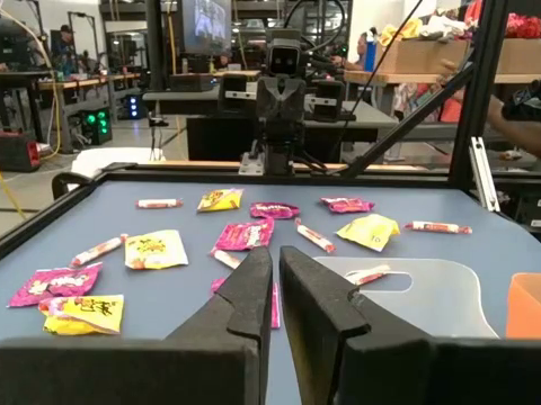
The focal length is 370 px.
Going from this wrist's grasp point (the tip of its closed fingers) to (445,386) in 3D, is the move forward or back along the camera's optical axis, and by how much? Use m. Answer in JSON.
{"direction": "back", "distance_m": 0.073}

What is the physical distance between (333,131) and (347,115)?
7.7 centimetres

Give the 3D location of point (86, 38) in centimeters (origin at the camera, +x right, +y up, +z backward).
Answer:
(-231.8, 206.7, -441.3)

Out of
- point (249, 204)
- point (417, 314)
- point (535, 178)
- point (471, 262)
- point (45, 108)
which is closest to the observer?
point (417, 314)

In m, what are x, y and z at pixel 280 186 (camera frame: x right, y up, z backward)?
(0.018, 0.033, -0.749)

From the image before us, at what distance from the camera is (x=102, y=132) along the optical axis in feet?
15.09

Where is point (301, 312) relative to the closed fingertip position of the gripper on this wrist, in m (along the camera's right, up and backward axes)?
(0.006, -0.005, 0.025)

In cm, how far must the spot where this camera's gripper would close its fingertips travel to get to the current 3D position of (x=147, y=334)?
26.9

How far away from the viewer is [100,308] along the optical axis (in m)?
0.33

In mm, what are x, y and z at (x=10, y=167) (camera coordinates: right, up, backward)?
(-2717, 373, -3593)

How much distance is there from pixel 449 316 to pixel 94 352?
1.109ft

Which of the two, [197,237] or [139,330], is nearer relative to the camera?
[139,330]

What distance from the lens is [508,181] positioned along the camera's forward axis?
2.494 ft

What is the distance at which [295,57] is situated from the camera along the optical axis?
56.4 cm

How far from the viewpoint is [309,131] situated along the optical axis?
1053 millimetres

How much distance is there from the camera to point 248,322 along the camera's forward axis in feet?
0.21

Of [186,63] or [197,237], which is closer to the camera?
[197,237]

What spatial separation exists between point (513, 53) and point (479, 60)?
1.93 m

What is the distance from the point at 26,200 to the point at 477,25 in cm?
333.5

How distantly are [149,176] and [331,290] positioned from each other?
2.416 ft

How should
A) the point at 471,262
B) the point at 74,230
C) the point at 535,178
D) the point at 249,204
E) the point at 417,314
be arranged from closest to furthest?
the point at 417,314, the point at 471,262, the point at 74,230, the point at 249,204, the point at 535,178

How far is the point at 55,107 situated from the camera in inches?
160.38

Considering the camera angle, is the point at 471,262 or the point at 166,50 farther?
the point at 166,50

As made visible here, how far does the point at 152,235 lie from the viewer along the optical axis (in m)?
0.50

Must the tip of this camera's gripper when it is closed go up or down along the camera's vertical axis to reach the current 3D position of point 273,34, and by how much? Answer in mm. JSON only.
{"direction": "up", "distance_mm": 297}

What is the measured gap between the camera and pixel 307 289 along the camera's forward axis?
0.08 m

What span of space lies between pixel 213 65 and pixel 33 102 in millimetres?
3581
